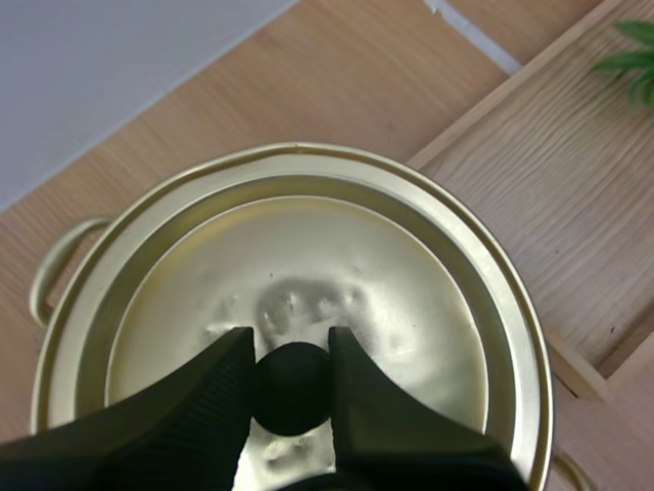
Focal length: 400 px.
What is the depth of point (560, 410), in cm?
21.6
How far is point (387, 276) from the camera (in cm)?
14.9
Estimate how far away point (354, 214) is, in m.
0.152
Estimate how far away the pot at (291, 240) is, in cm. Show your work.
Actual size ≈ 18.5 cm
Edge pixels: (38, 271), (541, 330)
Size in pixels = sqrt((541 - 38)^2 + (330 - 271)^2) = 506 px
Depth = focal length * actual size / size in pixels = 400 * 18.5 / 506 = 14.6 cm
